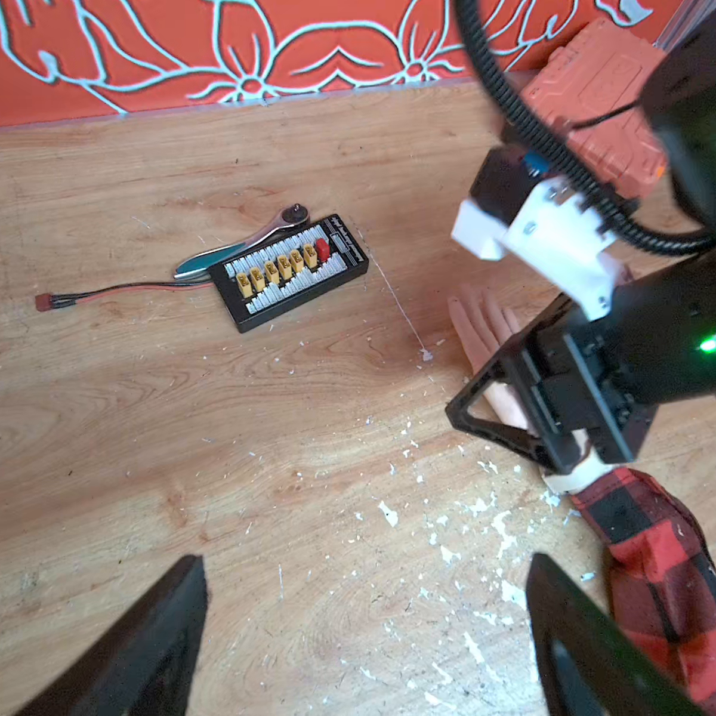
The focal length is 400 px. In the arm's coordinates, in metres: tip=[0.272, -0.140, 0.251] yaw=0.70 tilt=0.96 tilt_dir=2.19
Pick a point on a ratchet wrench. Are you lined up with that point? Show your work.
Ratchet wrench: at (246, 246)
Where the gripper would land if lowered vertically: (327, 572)
Gap right in the picture ≈ -0.094 m
Gap up in the picture ≈ 0.277 m
Picture right, in the arm's axes = (cos(yaw), sin(yaw)) = (cos(0.70), sin(0.70)) = (0.765, 0.644)
Picture up, in the arm's axes = (-sin(yaw), cos(yaw)) = (-0.644, 0.765)
Move = gap right · picture right + gap up · picture up = -0.094 · (0.765, 0.644) + 0.277 · (-0.644, 0.765) = (-0.250, 0.151) m
New position = tip + move = (0.272, -0.140) + (-0.250, 0.151) = (0.022, 0.011) m
Length of the move = √((-0.250)² + 0.151²) = 0.292 m
Lined up (within 0.02 m)? 0.292 ≥ 0.02, so no
